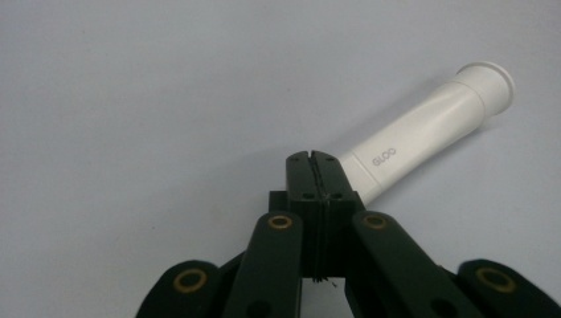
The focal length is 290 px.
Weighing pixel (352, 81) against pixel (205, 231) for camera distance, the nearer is pixel (205, 231).
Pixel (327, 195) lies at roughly 76 mm from the camera.
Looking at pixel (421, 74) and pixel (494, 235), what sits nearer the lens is pixel (494, 235).
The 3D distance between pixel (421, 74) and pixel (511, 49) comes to 60 mm.
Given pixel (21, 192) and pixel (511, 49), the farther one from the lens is pixel (511, 49).
